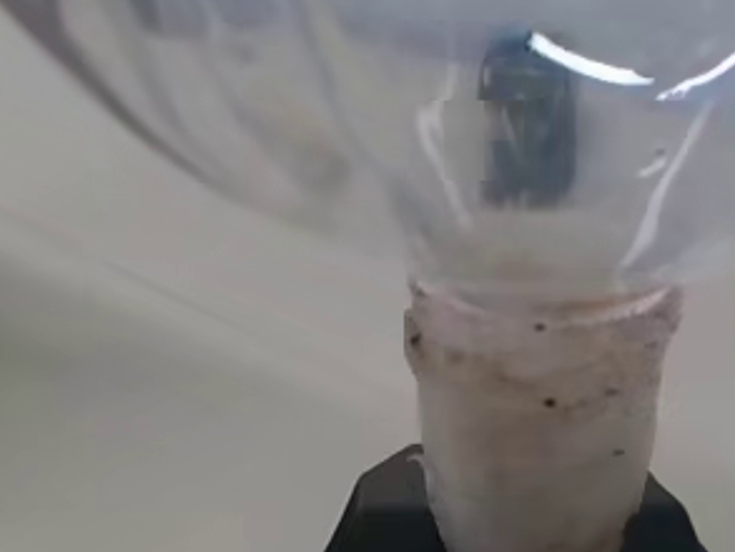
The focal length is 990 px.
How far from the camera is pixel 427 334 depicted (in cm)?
6.2

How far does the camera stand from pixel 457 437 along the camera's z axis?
63mm

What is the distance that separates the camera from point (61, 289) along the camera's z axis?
0.252 meters

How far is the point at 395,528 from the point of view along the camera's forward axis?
0.072 m

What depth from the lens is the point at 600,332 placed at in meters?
0.059

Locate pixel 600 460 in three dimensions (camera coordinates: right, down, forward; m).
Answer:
(0.015, 0.012, 0.062)

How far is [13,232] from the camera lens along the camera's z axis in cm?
27.4

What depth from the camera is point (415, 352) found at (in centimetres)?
6.4

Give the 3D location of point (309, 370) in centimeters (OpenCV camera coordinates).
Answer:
(-1.3, 2.1, 21.9)

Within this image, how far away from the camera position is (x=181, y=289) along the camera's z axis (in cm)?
24.6

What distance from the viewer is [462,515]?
6.5 cm
